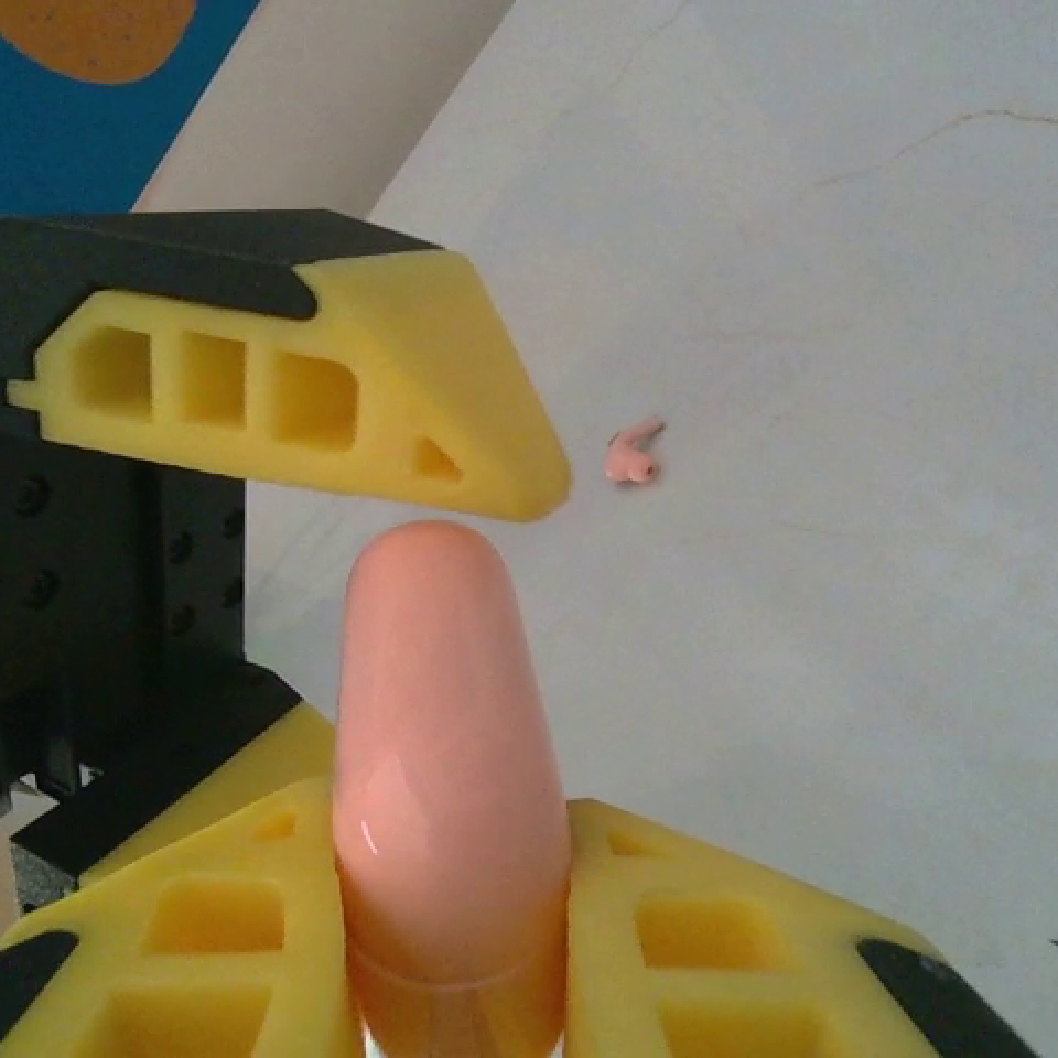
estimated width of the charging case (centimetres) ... 2
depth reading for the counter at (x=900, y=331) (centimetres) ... 30
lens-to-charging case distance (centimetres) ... 8
